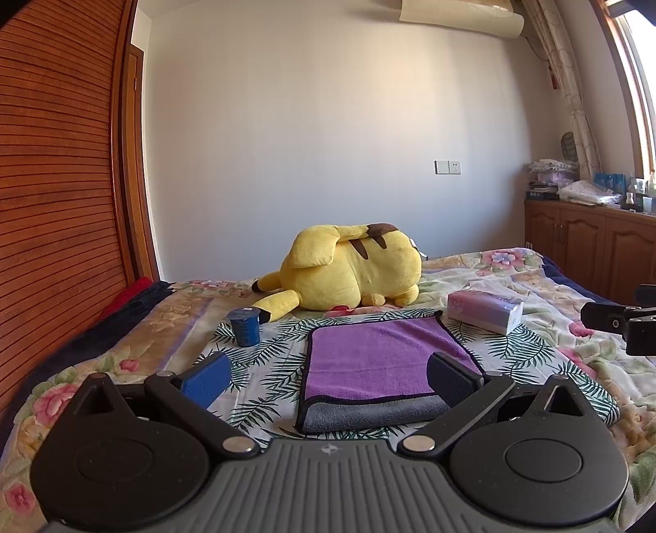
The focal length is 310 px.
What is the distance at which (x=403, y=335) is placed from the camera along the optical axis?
22.32 inches

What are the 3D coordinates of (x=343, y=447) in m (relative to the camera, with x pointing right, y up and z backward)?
(0.003, -0.035, -0.060)

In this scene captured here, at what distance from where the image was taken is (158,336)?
61.8cm

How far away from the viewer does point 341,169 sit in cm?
166.4

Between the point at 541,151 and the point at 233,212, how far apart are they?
208.2cm

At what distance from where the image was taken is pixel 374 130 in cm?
160.0

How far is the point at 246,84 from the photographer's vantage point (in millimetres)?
1498

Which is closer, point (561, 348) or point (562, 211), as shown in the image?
point (561, 348)

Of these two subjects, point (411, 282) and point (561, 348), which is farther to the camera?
point (411, 282)

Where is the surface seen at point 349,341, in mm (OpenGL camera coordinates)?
(35, -108, -570)

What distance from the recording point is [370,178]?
168.2 centimetres

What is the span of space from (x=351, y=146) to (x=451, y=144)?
617mm

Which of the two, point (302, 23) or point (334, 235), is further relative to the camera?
point (302, 23)

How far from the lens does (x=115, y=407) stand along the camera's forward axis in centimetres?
6.5

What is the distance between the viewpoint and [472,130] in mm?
1581

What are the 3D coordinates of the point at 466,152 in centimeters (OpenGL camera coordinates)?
(83.1, 81.2, -162.2)

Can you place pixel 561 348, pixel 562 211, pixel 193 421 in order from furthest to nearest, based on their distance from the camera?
pixel 562 211 → pixel 561 348 → pixel 193 421

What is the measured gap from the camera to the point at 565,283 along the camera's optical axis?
797 mm

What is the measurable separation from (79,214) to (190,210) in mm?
1173

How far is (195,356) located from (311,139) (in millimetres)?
1441

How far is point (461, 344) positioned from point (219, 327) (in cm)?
50.9

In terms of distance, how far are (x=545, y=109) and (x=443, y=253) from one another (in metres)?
1.359

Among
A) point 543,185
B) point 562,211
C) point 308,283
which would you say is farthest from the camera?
point 543,185
